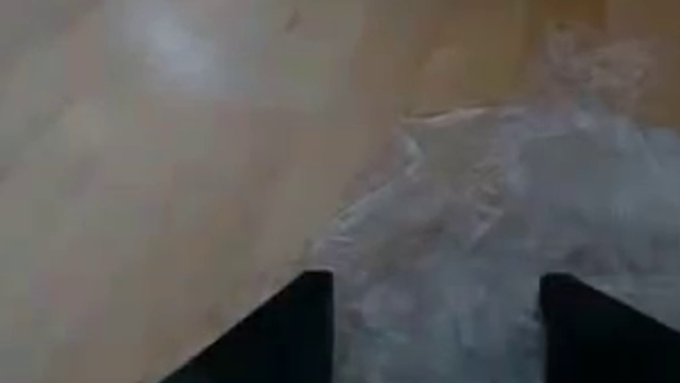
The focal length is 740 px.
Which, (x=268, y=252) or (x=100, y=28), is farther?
(x=100, y=28)

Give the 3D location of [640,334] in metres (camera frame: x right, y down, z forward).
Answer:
(0.034, 0.016, 0.082)

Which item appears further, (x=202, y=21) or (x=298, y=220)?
(x=202, y=21)

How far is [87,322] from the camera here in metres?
0.247

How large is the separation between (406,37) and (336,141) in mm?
86

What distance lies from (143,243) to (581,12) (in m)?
0.238

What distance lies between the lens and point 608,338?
3.24 inches

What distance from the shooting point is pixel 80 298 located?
0.256 m

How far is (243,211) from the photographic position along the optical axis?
278mm

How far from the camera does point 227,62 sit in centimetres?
35.8

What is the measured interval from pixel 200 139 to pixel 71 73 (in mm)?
97

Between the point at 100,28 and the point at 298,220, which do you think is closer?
the point at 298,220

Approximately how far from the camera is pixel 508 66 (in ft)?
1.079

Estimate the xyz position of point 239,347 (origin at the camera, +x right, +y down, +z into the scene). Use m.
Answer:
(-0.011, 0.017, 0.080)

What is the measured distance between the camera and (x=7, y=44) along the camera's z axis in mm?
396

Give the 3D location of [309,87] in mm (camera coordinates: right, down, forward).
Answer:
(-14, -48, 335)

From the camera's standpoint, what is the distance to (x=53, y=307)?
0.254 meters

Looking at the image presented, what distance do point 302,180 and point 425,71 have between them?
3.44 inches

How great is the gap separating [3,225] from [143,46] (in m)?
0.129

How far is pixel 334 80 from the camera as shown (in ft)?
1.103
